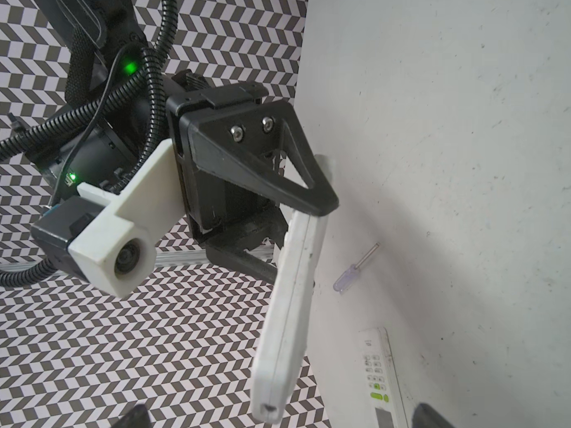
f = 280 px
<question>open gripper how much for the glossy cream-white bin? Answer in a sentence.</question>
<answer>No glossy cream-white bin in view, so I can't say.</answer>
